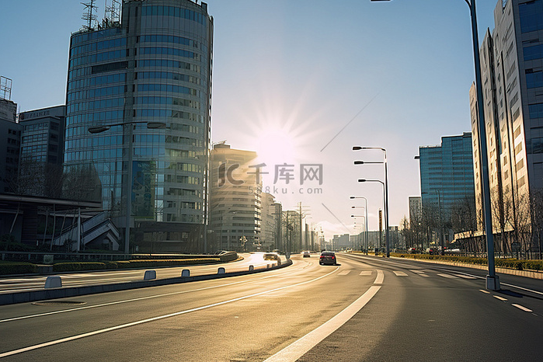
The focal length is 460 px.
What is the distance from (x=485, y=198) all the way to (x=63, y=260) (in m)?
33.7

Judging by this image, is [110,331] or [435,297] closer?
[110,331]

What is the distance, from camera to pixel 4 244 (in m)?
38.6

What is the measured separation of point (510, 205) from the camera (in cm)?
6588

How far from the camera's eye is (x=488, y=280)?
15.9 metres

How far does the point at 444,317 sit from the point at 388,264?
1365 inches

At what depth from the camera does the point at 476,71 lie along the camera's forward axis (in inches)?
647

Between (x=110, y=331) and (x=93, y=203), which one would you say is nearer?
(x=110, y=331)

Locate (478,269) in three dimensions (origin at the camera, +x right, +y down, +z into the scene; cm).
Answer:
(1532, 657, 3389)

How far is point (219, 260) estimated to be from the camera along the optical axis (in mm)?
58830

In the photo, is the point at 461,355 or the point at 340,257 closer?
the point at 461,355

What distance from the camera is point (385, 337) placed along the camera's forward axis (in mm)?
7158

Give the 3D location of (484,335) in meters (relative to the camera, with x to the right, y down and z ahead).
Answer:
(3.39, 2.47, 7.32)

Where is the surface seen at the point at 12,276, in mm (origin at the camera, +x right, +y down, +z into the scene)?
(-14605, 5371, 25790)

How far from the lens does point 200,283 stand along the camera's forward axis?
21.0 m

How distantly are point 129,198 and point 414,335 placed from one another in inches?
1299

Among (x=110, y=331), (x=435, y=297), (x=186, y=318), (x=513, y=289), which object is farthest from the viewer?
(x=513, y=289)

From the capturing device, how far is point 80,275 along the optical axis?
86.9ft

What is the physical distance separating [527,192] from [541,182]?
4807 mm

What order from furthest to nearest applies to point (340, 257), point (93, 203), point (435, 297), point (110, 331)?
point (340, 257)
point (93, 203)
point (435, 297)
point (110, 331)

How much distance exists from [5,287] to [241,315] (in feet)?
42.4

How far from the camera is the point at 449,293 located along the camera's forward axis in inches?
589

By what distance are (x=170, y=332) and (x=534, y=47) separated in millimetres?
85079
